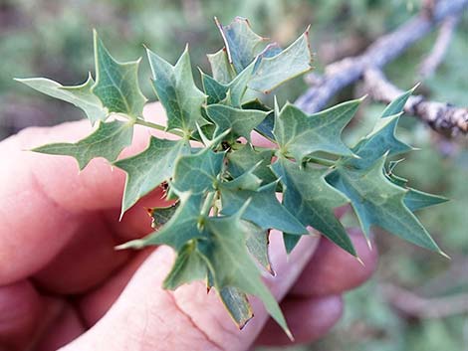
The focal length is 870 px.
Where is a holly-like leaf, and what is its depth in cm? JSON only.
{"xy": [236, 263], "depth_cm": 13.8}
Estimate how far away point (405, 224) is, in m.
0.155
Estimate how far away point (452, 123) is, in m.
0.186
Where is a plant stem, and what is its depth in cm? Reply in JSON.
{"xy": [158, 127], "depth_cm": 16.3}
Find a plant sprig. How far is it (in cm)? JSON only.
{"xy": [240, 170], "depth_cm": 15.9}
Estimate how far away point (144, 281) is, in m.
0.206
